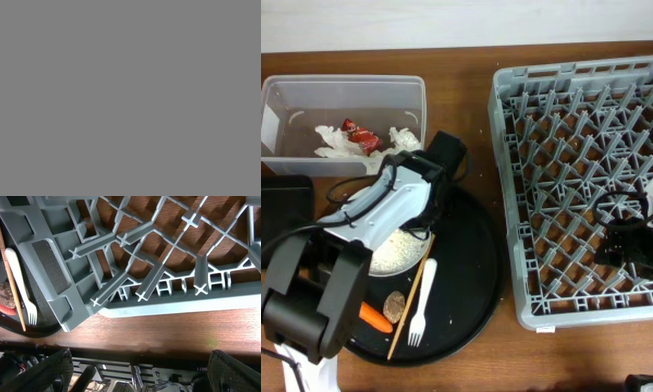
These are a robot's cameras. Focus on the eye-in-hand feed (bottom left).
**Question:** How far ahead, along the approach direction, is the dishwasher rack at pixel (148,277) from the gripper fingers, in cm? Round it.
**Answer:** About 11cm

